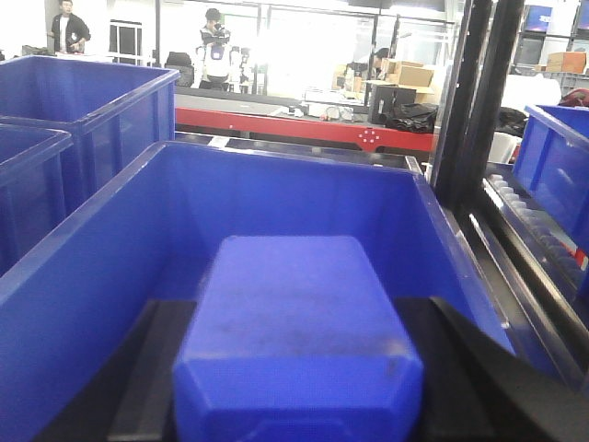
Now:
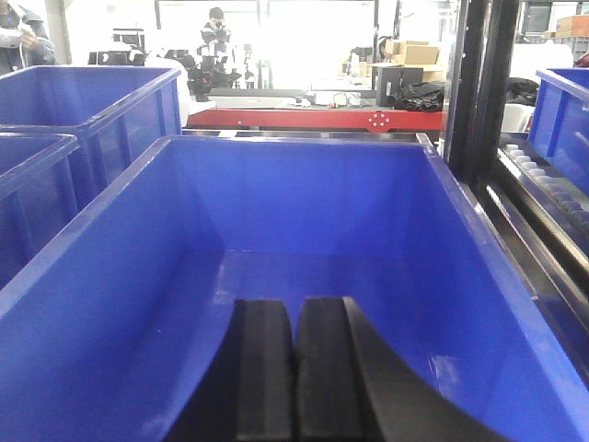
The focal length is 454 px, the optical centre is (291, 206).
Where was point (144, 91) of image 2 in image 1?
[141, 92]
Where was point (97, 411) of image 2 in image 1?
hidden
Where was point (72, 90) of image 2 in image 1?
[67, 83]
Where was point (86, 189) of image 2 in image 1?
[75, 186]
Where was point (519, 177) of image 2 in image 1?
[501, 207]
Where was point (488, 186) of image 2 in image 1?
[471, 214]
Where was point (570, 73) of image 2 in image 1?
[557, 111]
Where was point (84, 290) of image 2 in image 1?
[69, 293]
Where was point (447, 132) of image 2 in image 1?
[436, 157]
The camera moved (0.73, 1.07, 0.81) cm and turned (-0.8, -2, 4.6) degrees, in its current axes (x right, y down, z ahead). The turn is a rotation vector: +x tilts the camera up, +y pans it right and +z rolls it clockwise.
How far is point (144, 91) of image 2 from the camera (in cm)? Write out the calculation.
Same point in image 1: (141, 92)
Lens distortion: small
With the camera's turn undone = (141, 92) rotated by (0.8, 2, -4.6) degrees = (149, 98)
Parallax in y = 98 - 91 = 7 px, too small to triangulate
Estimated depth: about 83.2 cm
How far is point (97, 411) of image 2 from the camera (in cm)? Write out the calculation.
Same point in image 1: hidden, so can't triangulate
Estimated depth: about 40.9 cm
